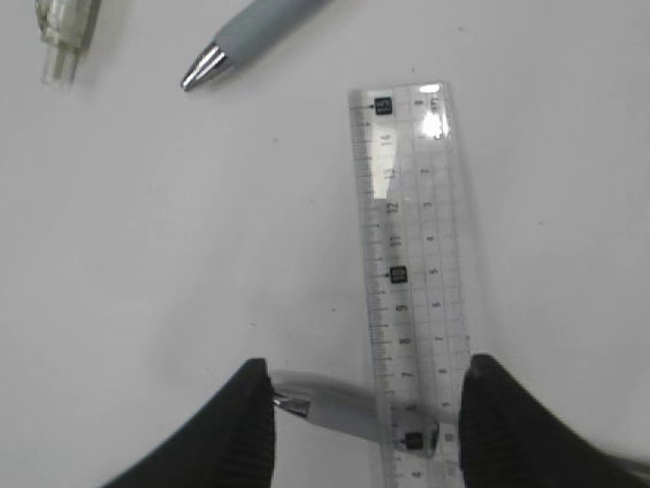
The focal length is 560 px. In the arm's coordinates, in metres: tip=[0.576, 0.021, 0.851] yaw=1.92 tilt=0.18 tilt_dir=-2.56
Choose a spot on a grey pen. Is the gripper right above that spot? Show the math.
Grey pen: pixel (339, 408)
Going straight down, the gripper lands at: (368, 288)
Gap right in the image ≈ -0.009 m
Gap up in the image ≈ -0.035 m
Image right, in the arm's axes = (cos(yaw), sin(yaw)) = (cos(1.92), sin(1.92)) = (-0.342, 0.940)
Image up, in the arm's axes = (-sin(yaw), cos(yaw)) = (-0.940, -0.342)
Move = gap right · image right + gap up · image up = -0.009 · (-0.342, 0.940) + (-0.035) · (-0.940, -0.342) = (0.036, 0.004) m
New position = tip + move = (0.576, 0.021) + (0.036, 0.004) = (0.612, 0.025) m
Distance to move = √(0.036² + 0.004²) = 0.036 m
Lined up (within 0.02 m)? 0.036 ≥ 0.02, so no
